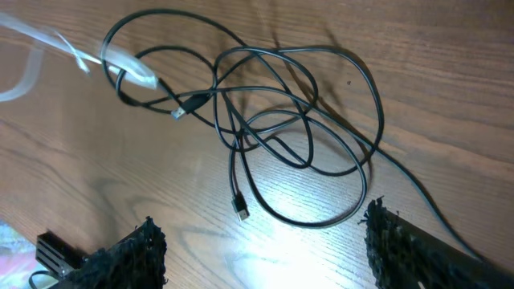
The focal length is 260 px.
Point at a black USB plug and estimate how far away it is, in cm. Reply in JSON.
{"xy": [238, 201], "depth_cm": 35.9}
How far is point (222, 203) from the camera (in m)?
0.376
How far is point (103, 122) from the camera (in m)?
0.472
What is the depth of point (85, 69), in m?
0.480
